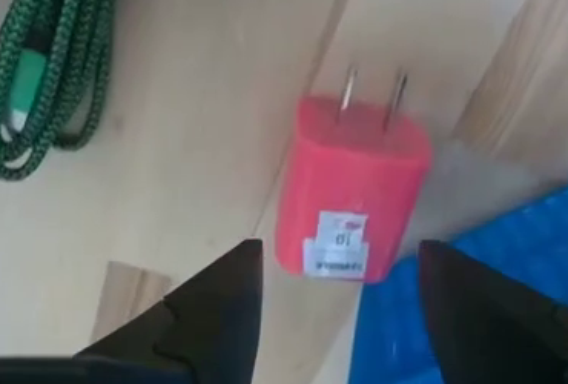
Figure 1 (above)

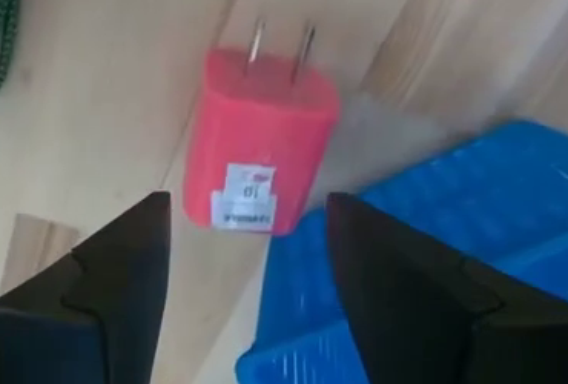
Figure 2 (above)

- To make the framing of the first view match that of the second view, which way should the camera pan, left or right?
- Right.
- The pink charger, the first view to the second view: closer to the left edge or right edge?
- Left edge.
